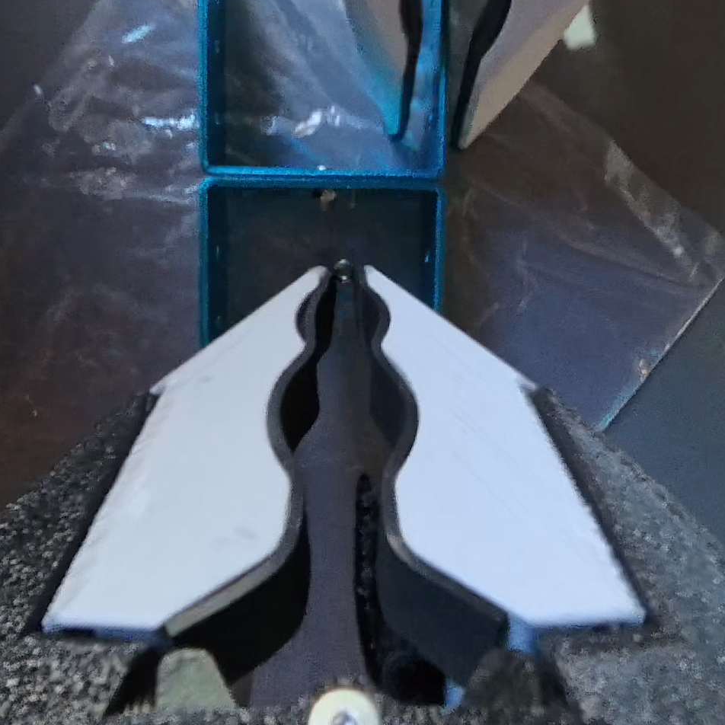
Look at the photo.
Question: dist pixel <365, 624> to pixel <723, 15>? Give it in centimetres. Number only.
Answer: 19.3

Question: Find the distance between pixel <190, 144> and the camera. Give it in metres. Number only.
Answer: 0.159

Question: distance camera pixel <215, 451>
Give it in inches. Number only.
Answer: 3.3

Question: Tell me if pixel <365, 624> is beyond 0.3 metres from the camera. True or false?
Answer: False

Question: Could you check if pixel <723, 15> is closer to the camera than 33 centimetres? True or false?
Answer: True

